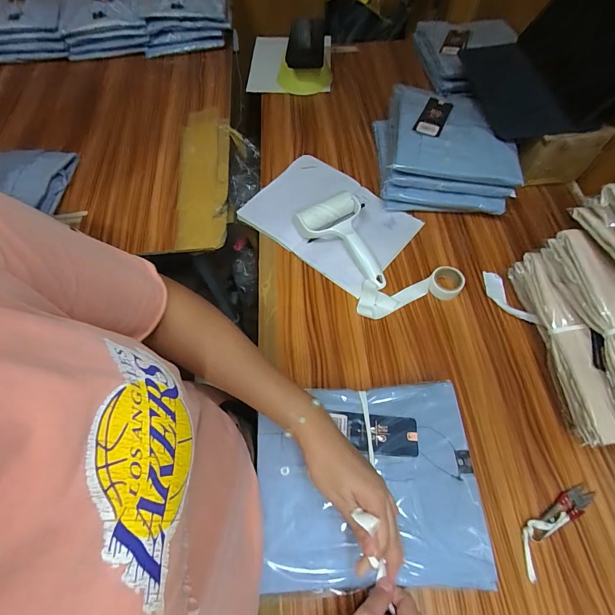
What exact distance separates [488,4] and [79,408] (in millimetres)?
1303

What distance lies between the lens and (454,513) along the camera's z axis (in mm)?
376

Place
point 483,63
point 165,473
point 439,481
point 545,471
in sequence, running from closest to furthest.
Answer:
point 165,473, point 439,481, point 545,471, point 483,63

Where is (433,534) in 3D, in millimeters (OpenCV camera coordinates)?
(136, 245, 366)

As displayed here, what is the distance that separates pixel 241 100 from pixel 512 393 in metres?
1.238

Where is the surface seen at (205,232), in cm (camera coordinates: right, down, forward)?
(-18.6, -13.8, 62.1)

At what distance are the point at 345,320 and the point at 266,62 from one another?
3.053ft

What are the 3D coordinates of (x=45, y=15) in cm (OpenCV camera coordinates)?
(-67.4, -75.2, 87.4)

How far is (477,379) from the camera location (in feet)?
1.631

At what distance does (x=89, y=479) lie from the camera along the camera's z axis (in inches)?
6.28

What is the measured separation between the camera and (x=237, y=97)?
1203 mm

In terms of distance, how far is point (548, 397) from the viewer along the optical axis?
470 millimetres

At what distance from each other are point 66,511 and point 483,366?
0.514m

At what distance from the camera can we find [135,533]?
0.552ft

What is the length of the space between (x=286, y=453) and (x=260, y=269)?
1.037 feet

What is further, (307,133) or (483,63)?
(307,133)

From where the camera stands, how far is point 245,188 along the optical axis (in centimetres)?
78.2

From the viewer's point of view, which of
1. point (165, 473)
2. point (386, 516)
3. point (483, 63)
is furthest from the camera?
point (483, 63)

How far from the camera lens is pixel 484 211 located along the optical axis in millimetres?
605

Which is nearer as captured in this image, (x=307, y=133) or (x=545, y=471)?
(x=545, y=471)

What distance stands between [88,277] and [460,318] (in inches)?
19.50

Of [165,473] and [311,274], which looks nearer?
[165,473]

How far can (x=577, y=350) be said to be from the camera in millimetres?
426
